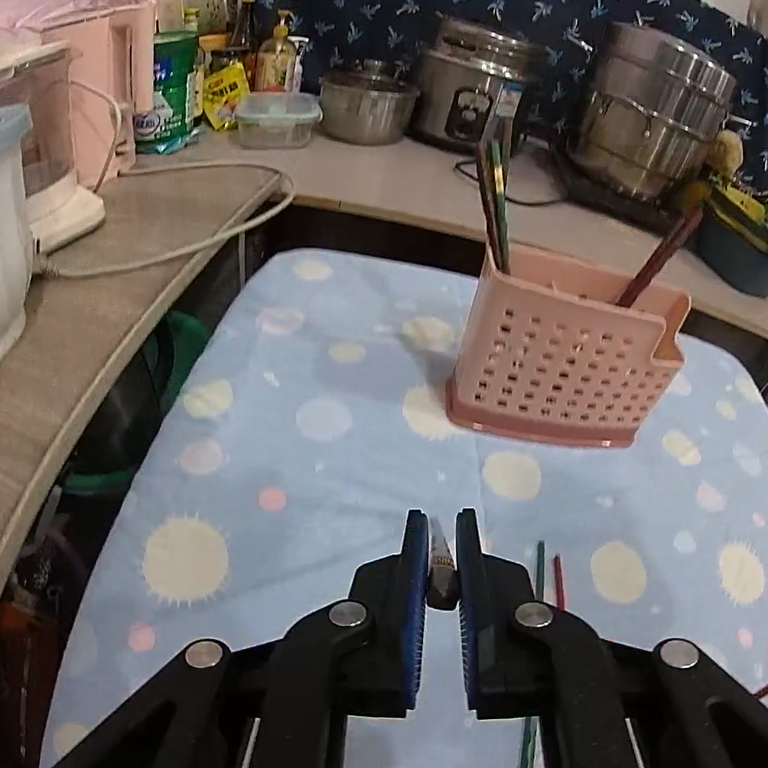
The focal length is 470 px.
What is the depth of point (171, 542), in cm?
27.0
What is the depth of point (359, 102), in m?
0.689
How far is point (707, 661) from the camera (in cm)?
6.0
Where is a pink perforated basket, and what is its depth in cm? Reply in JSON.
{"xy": [556, 364], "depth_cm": 35.1}
